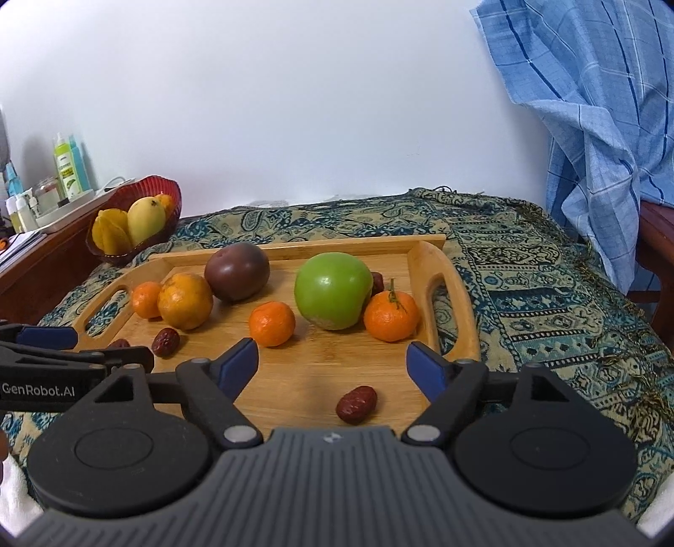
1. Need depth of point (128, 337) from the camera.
Around 0.26 meters
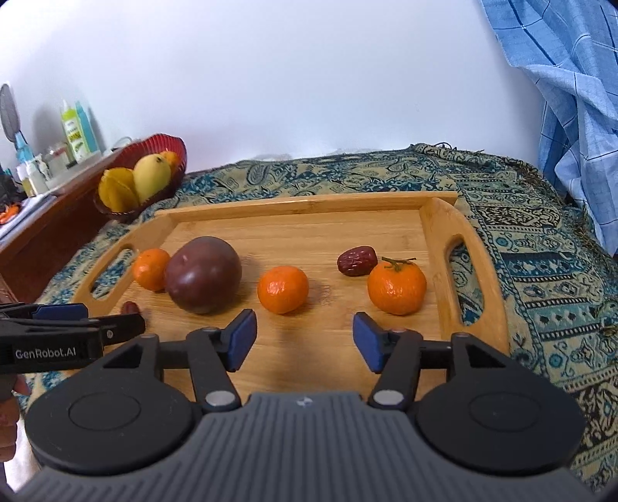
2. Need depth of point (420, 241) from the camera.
Around 0.24 meters
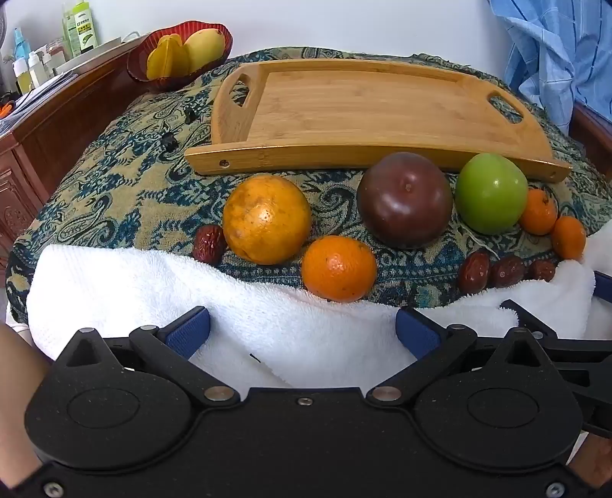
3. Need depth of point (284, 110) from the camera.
Around 0.28 meters
